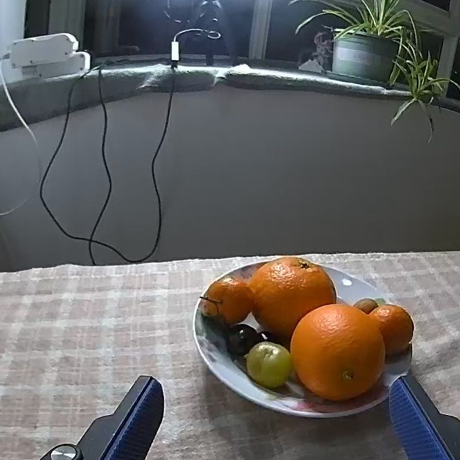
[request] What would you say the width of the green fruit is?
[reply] approx. 0.035 m
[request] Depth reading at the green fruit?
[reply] approx. 0.244 m
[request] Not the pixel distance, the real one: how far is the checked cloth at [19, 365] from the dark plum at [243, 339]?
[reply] approx. 0.195 m
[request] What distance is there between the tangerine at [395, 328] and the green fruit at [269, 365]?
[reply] approx. 0.097 m
